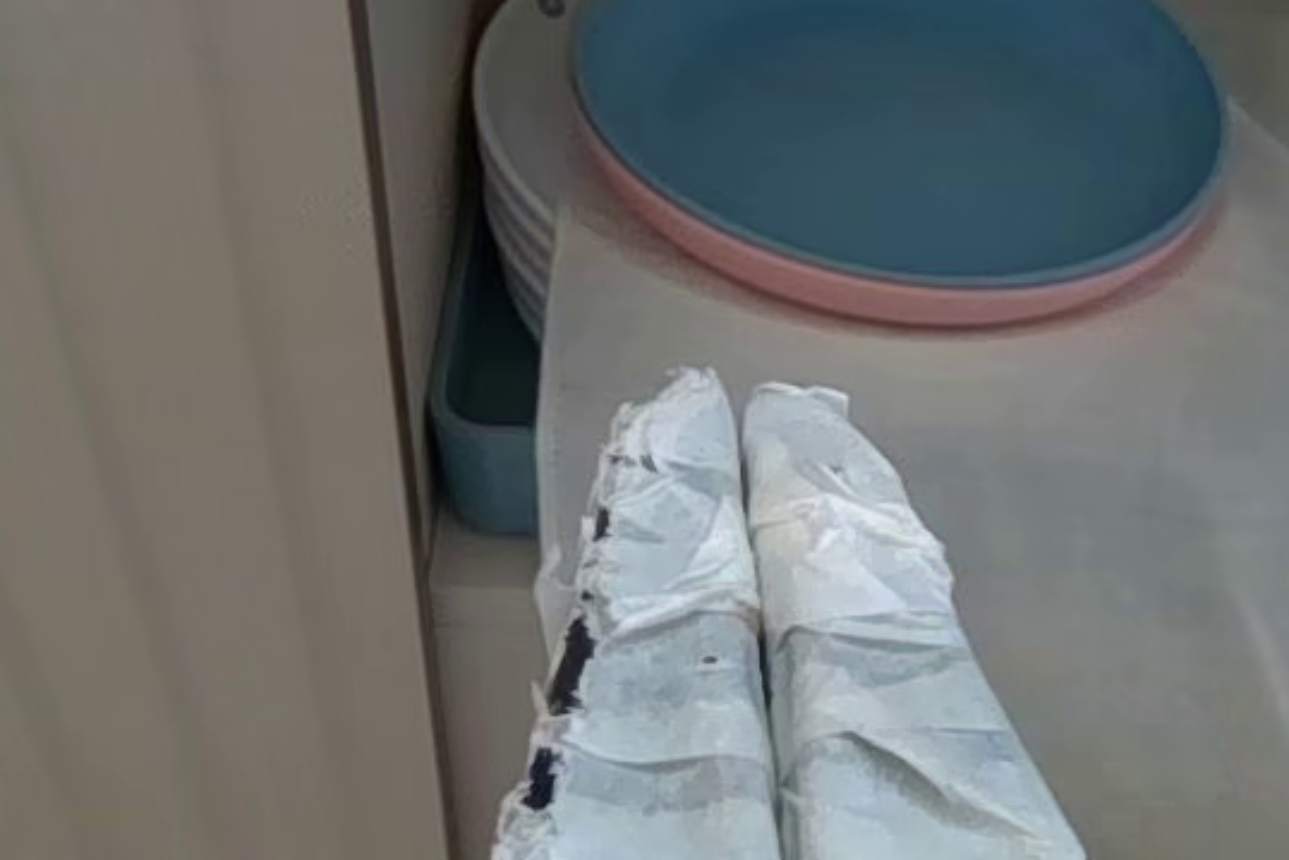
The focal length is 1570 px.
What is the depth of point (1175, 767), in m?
0.446
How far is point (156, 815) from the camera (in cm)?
46.8
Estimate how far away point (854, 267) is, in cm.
39.0
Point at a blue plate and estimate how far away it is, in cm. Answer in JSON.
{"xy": [918, 101], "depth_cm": 47.6}
